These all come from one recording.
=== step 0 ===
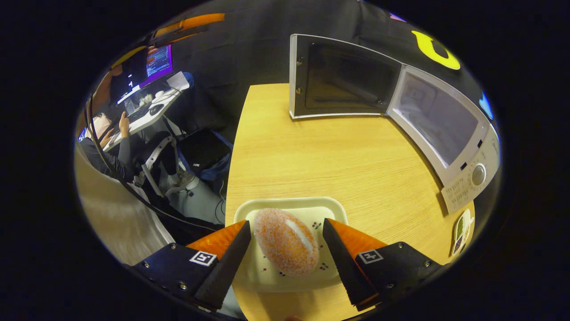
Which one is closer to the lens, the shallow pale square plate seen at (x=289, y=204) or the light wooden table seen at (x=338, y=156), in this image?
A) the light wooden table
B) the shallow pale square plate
B
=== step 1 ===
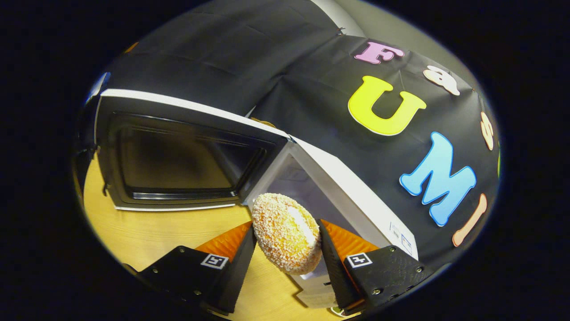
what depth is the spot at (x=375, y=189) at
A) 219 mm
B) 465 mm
B
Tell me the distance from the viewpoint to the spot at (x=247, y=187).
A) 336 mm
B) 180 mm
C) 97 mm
A
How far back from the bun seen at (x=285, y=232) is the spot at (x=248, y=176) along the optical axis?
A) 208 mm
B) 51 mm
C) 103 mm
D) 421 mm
A
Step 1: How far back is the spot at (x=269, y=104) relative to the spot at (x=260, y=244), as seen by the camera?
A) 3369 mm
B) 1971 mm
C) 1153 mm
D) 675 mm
D
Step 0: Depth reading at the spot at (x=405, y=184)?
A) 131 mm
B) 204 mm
B
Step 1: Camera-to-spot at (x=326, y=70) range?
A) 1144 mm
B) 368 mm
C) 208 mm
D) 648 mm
D
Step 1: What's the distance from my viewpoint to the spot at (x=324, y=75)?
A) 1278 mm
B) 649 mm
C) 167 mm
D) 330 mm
B
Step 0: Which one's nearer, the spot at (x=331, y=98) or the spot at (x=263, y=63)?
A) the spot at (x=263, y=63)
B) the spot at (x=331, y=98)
B
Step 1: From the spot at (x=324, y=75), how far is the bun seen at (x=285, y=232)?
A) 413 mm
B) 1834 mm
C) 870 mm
C
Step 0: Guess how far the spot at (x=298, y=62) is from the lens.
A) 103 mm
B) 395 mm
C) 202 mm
C
